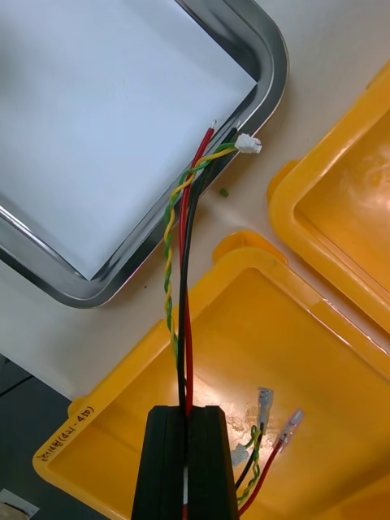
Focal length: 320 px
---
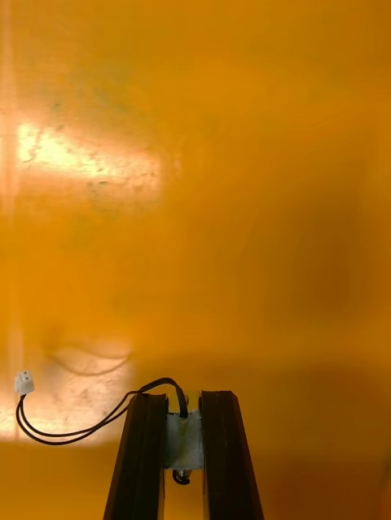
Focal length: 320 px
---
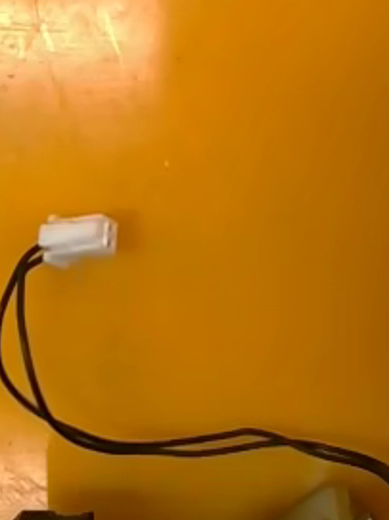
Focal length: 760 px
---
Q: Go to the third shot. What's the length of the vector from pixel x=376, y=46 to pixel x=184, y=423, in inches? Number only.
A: 2.2
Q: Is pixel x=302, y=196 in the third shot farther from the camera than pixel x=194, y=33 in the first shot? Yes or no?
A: no
